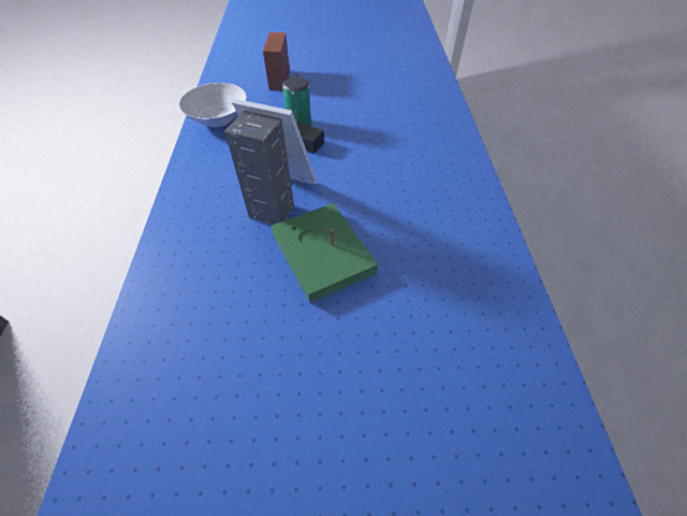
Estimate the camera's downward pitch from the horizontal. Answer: Roughly 52°.
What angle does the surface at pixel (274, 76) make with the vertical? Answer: Roughly 0°.
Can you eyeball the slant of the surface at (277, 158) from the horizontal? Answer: Roughly 90°.
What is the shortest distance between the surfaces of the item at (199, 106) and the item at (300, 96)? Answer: Roughly 110mm.
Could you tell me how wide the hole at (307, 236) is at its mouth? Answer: Roughly 37mm.
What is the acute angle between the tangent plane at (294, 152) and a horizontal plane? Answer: Roughly 70°.
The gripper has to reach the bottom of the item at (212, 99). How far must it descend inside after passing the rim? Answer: Roughly 56mm.
